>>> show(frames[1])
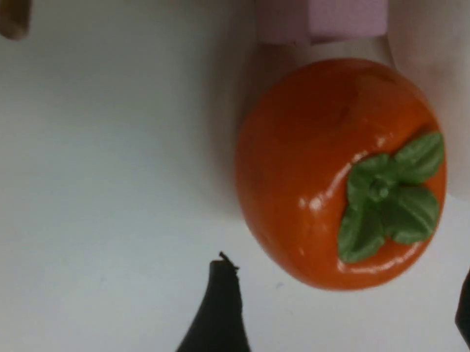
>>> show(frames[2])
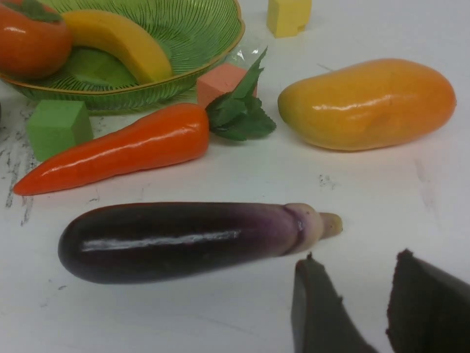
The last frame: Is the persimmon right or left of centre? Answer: left
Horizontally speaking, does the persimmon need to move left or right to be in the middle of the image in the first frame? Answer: left
